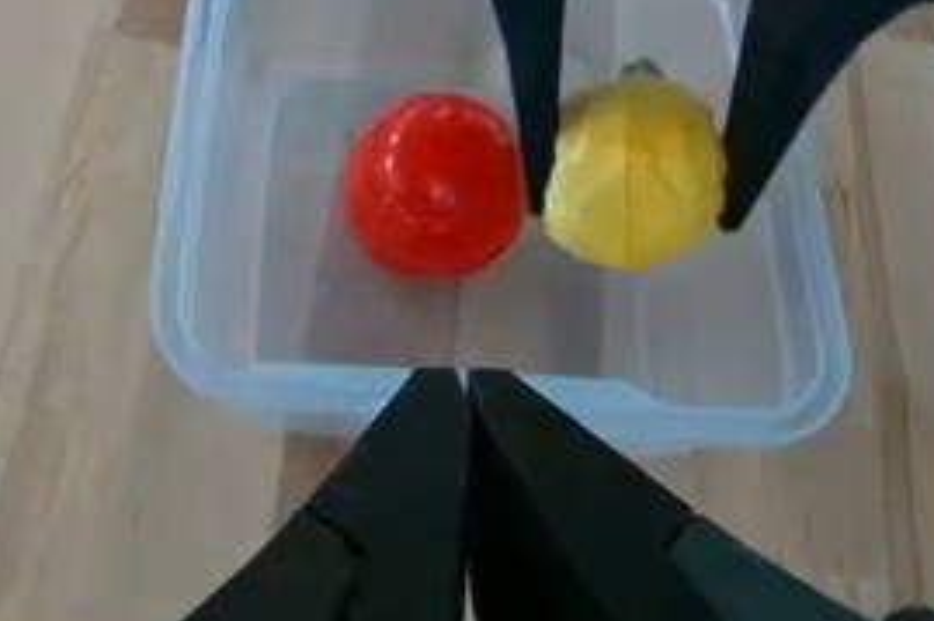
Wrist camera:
Q: Imagine someone sliding the red fruit at (439,185) over to the yellow fruit at (640,171). Right or left, in the image?
1) left 2) right
A: 2
Q: Does the yellow fruit at (640,171) have a width smaller than 2.5 inches?
1) Yes 2) No
A: 1
